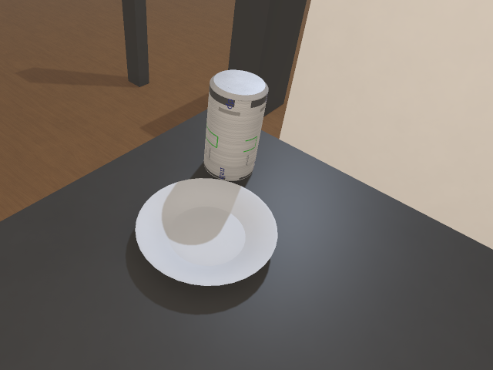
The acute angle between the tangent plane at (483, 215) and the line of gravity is 0 deg.
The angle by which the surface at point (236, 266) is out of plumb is 63 deg.
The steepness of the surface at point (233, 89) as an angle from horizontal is 1 deg.
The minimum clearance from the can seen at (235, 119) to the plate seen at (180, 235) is 1.7 centimeters.
